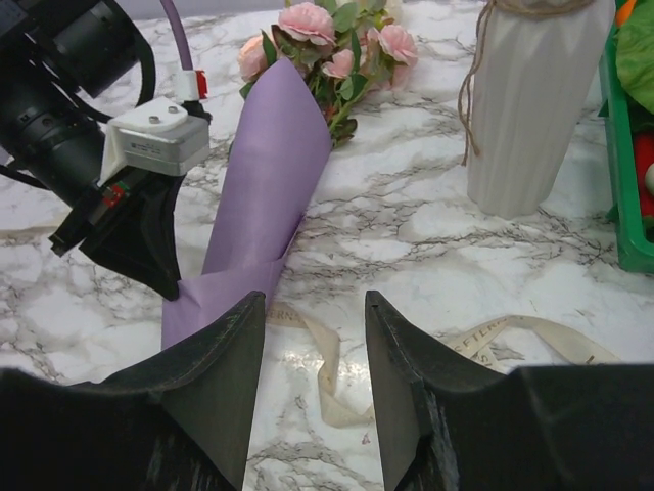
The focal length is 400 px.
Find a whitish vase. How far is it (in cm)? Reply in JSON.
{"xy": [534, 76], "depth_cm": 25.5}
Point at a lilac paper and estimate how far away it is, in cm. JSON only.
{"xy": [282, 142], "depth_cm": 42.1}
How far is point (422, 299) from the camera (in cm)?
39.0
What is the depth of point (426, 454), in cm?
6.1
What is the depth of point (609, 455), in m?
0.029
